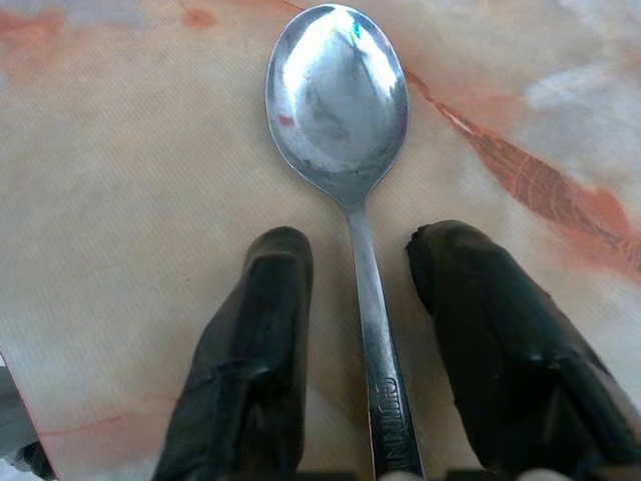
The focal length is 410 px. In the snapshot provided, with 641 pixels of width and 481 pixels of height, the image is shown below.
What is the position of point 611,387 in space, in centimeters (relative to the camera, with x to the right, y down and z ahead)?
(4.4, 2.2, 6.1)

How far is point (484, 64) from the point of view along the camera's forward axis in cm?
13.3

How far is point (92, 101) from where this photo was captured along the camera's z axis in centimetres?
12.7

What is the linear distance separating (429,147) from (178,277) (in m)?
0.078

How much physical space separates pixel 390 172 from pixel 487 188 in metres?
0.028

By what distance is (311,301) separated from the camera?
102 millimetres

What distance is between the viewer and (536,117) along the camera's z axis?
124 mm

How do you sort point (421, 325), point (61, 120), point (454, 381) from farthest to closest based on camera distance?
point (61, 120) → point (421, 325) → point (454, 381)

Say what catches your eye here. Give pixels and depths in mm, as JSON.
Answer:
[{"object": "spoon", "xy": [343, 139], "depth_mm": 121}]

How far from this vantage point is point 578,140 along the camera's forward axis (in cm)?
12.1

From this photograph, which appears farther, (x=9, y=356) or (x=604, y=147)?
(x=604, y=147)

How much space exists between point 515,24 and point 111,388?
0.167 metres

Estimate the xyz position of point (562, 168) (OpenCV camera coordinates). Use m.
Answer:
(0.070, -0.021, 0.117)

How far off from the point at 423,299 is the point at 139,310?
70 millimetres

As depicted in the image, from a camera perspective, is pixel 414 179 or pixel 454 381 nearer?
pixel 454 381

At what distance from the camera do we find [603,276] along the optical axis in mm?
103

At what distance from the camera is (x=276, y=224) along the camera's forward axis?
107 mm

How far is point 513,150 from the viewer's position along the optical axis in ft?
0.391
